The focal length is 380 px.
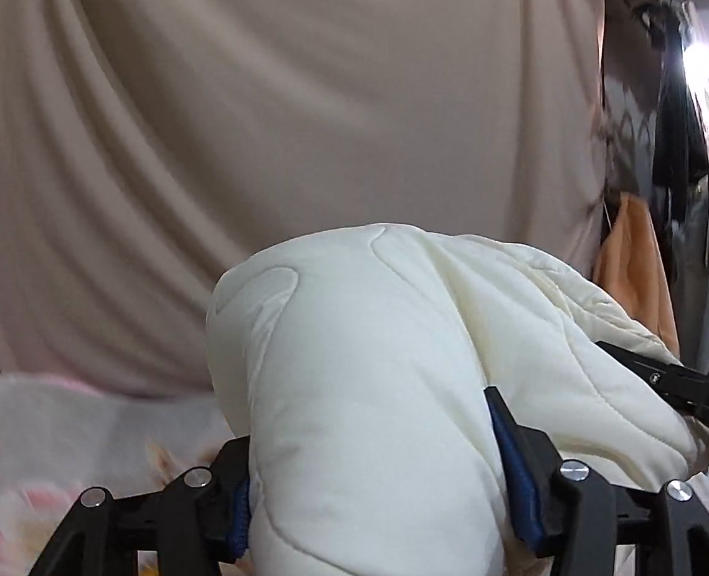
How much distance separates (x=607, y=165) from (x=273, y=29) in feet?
2.958

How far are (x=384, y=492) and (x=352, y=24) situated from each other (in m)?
0.542

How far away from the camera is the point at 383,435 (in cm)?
7.8

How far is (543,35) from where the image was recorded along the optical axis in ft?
1.970

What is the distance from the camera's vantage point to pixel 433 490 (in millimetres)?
73

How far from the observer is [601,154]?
2.676ft

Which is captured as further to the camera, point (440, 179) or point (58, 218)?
point (440, 179)

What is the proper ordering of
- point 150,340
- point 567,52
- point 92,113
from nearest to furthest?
1. point 92,113
2. point 150,340
3. point 567,52

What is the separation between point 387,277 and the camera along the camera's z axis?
0.120 metres

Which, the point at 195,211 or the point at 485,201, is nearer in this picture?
the point at 195,211

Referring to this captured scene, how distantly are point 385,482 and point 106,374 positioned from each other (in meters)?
0.568

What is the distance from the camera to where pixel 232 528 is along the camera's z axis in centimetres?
6.6

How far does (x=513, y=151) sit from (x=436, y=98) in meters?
0.210

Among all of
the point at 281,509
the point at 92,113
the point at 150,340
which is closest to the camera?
the point at 281,509

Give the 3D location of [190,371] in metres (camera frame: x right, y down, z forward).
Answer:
(-0.252, 0.124, 0.542)

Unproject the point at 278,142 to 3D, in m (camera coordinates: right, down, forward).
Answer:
(-0.098, -0.185, 0.460)

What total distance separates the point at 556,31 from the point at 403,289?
2.819ft

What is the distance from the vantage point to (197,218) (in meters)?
0.457

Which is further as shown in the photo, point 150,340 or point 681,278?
point 681,278

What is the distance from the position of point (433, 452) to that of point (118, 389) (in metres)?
0.584

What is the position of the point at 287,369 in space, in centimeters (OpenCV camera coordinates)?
(-1.7, 2.0, 9.4)

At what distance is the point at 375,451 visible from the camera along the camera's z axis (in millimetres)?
75

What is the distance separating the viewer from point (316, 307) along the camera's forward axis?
0.105 metres
